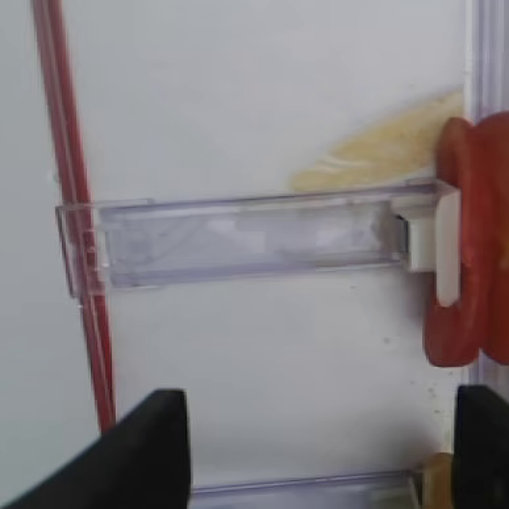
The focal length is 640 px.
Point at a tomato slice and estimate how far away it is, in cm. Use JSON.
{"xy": [454, 329], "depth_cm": 23.8}
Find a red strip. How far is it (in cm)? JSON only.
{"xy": [50, 36], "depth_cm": 24.7}
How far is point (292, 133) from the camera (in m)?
0.259
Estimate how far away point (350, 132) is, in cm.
25.9
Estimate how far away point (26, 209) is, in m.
0.265
